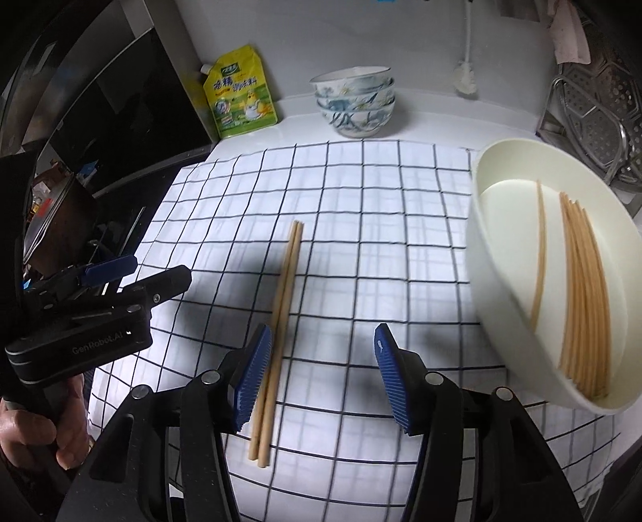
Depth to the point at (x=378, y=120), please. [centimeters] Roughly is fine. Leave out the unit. 29
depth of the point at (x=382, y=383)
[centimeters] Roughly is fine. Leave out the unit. 18
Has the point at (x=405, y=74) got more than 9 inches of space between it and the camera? Yes
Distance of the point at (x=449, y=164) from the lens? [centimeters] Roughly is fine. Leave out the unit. 26
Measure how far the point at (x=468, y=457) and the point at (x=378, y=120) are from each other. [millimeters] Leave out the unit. 397
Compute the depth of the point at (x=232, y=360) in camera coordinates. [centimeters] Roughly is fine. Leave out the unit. 9
